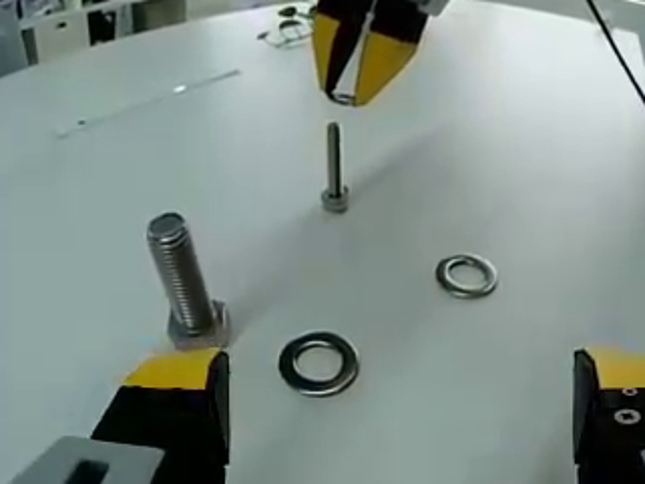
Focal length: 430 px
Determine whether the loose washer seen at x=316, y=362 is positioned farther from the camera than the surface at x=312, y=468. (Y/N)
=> Y
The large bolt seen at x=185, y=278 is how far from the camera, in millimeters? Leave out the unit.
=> 176
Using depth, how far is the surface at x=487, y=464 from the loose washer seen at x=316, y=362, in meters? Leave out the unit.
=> 0.089
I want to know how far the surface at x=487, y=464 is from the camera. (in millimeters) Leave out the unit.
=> 146
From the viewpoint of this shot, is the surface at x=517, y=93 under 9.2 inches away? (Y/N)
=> N
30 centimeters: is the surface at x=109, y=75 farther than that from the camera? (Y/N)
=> Y
